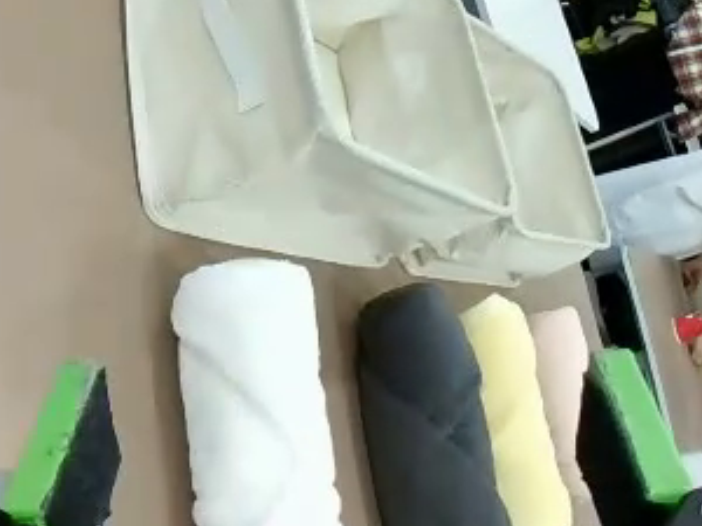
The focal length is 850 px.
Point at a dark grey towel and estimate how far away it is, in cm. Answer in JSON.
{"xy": [443, 515], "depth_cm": 53.7}
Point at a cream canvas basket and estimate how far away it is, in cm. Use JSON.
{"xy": [314, 97], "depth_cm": 44.7}
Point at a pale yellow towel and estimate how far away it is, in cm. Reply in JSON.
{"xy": [532, 487], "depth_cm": 67.5}
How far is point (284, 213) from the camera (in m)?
0.545
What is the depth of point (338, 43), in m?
0.765
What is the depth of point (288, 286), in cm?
46.5
